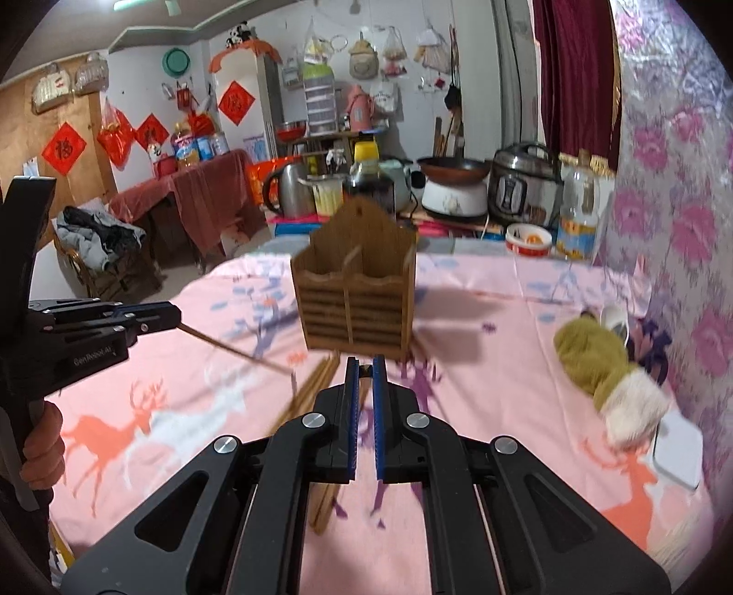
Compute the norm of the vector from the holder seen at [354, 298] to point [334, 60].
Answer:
248.6 centimeters
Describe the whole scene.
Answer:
A black gripper reaches over a table with a pink patterned cloth, where a wooden holder with compartments stands near the middle and some thin wooden sticks lie in front of it. Kitchen items such as a kettle, a pan and a cooker are lined up behind, and red diamond-shaped decorations hang around the room. At the left, a hand holds a second black gripper that has a thin stick in its grasp.
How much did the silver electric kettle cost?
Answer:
The photo doesn't show what the kettle cost, so I can't tell.
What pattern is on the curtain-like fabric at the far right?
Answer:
Pink flowers on a pale background
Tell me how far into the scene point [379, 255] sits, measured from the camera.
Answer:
36.1 centimeters
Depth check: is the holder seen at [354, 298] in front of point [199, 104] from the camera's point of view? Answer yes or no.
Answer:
Yes
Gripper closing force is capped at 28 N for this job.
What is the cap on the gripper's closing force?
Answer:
The closing force is capped at 28 N.
